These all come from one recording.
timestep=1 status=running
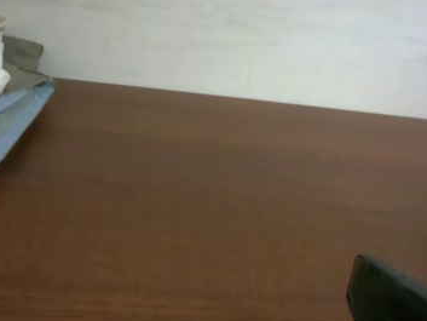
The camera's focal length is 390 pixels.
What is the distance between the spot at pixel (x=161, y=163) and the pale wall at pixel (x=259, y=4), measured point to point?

28.8 cm.

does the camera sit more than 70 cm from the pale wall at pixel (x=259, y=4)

No.

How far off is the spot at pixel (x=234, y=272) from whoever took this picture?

33.5 cm.

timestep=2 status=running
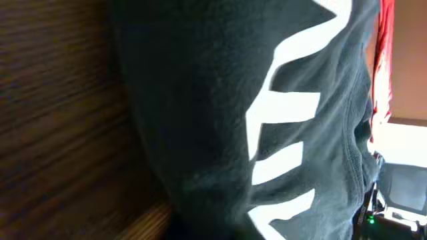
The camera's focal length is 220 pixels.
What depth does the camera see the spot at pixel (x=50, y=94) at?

7.2 cm.

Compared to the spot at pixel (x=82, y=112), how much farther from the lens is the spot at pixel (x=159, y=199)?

2.7 cm.

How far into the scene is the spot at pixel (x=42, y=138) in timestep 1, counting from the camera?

44.8 cm.

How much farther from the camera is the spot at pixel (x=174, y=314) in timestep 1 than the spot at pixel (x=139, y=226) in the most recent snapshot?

19.5 cm.

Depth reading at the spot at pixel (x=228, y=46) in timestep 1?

60.2 cm.

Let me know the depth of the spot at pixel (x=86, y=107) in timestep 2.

7.9 cm.

